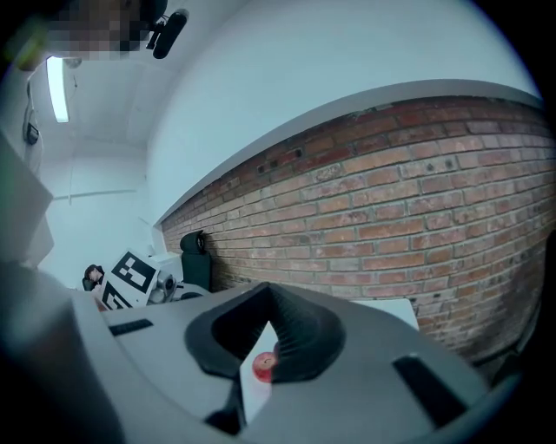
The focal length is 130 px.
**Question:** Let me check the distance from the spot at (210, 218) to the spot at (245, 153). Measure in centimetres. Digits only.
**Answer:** 55.8

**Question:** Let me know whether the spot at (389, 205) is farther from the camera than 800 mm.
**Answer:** No

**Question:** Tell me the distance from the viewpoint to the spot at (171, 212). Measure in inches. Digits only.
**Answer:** 45.1

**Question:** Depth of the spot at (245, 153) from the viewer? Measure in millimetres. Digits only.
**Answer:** 488

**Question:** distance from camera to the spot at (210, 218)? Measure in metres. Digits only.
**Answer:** 0.854

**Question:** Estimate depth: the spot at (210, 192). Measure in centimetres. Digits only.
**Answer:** 81.5

